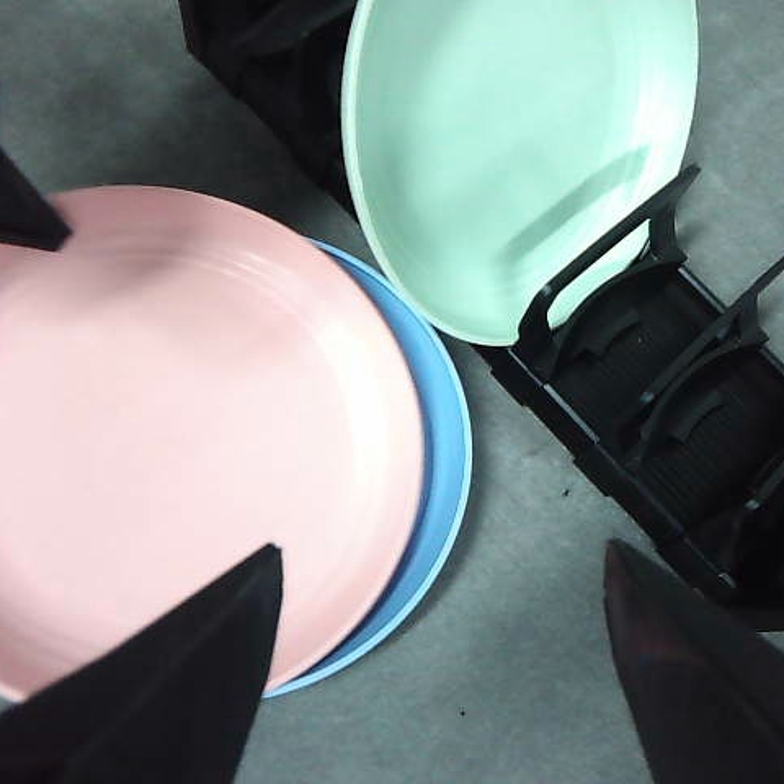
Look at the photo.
> Along the direction of approach, how far does the black dish rack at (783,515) lie ahead of the tips? (in centimetres) Roughly is fine.
20
> Along the direction of approach, how far does the green plate at (507,126) lie ahead of the tips? (in centimetres) Roughly is fine.
24
> Along the direction of approach, how far does the pink plate at (165,396) lie ahead of the tips? (in centimetres) Roughly is fine.
19
> Along the direction of approach, how far does the blue plate at (446,415) lie ahead of the tips? (in centimetres) Roughly is fine.
20
